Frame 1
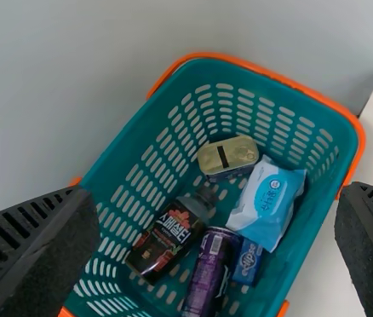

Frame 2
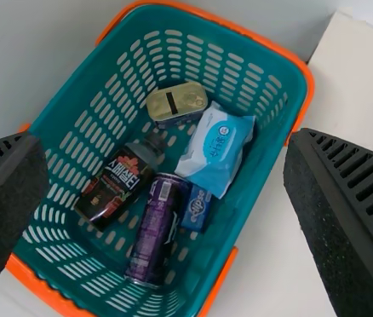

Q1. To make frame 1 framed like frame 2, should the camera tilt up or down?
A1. Down.

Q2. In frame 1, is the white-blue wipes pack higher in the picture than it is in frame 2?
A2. No.

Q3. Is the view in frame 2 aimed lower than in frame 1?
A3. Yes.

